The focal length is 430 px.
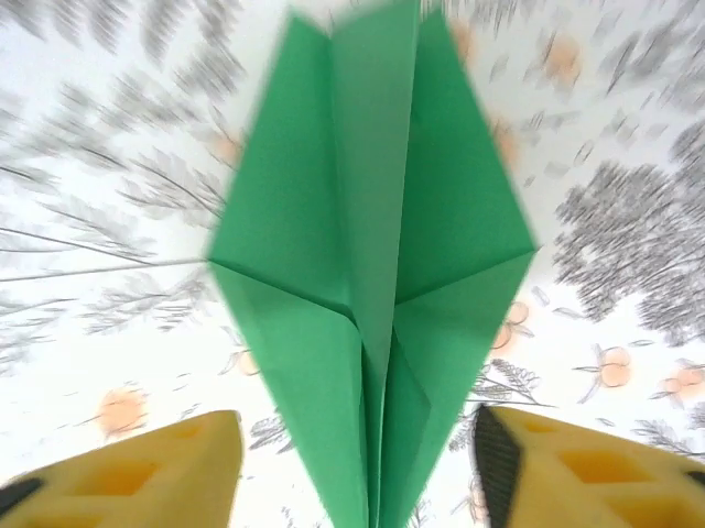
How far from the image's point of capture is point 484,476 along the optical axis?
90 millimetres

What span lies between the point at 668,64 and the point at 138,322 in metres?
0.219

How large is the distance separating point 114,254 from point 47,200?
30 millimetres

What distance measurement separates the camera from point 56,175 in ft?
0.498

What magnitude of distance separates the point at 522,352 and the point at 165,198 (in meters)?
0.142

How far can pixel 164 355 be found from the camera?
0.503 ft

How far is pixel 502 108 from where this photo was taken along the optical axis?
159 millimetres

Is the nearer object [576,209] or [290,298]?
[290,298]

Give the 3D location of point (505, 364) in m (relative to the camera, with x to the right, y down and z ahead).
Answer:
(0.055, 0.037, 0.158)

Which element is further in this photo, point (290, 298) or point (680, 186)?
point (680, 186)

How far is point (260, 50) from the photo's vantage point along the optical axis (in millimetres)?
154

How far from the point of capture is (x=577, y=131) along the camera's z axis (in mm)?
160

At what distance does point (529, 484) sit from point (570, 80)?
0.148 m

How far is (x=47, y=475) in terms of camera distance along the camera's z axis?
6.4 cm

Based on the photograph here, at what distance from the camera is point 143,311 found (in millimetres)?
153

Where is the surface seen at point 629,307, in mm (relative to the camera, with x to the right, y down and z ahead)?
(103, 17, 161)
